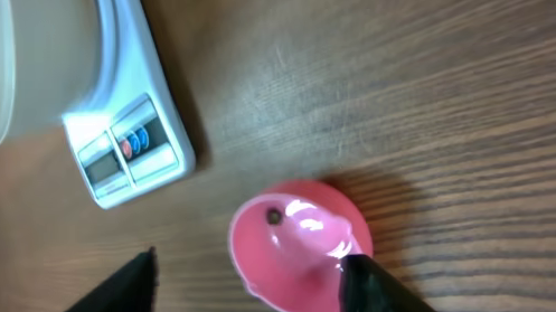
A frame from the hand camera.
Project the fingertip-to-pink scoop at x=286, y=252 vector onto the approach axis: how long is it, in mm? No need to be exact. Answer: 92
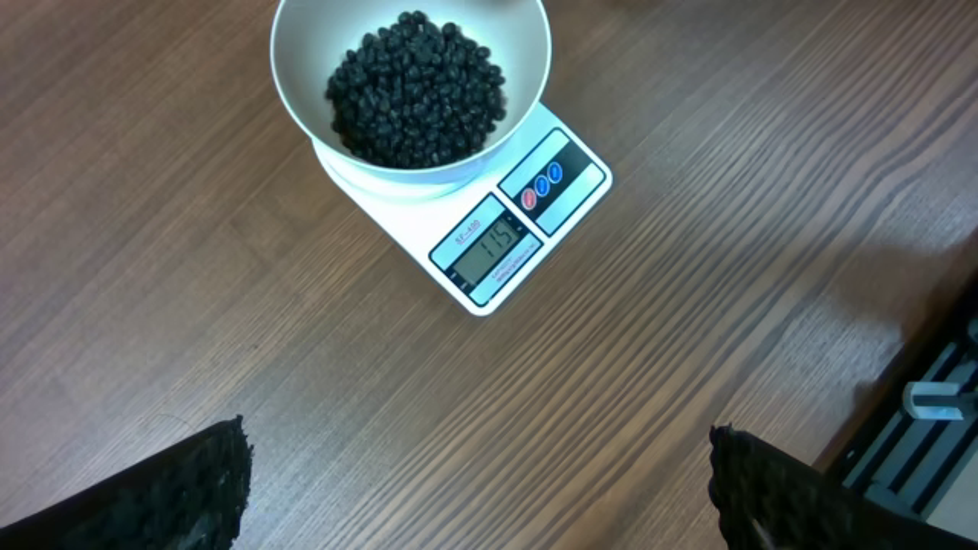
Project the fingertip-to-scale at x=480, y=228 vector onto the approach axis: how long is it, in mm? No need to be exact. Answer: 268
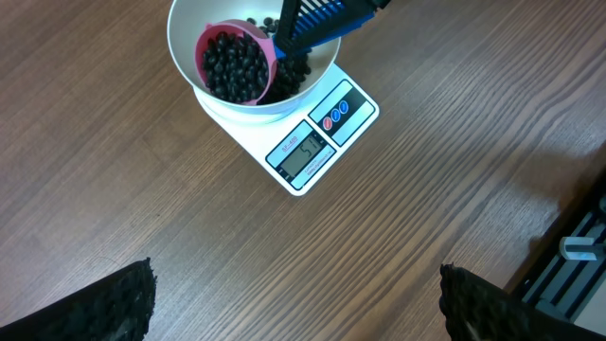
Project the fingertip-to-scale at x=297, y=142 vector onto the approach axis: how long is it, in mm? No need to be exact. Answer: 267
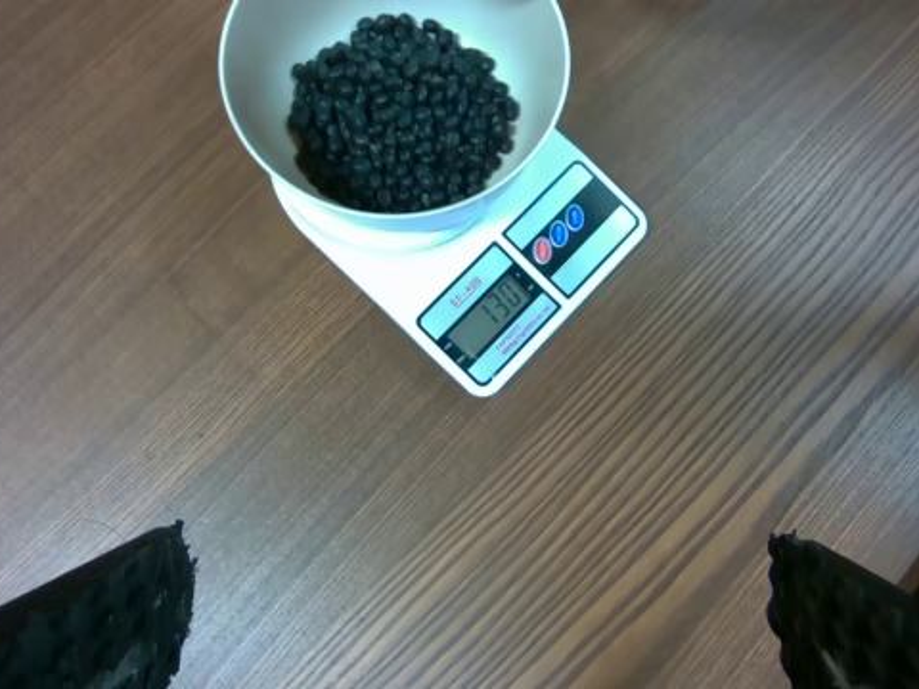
Project the fingertip-to-scale at x=481, y=286 vector onto the approach axis: how long is it, in mm? No need to be exact. Answer: 268
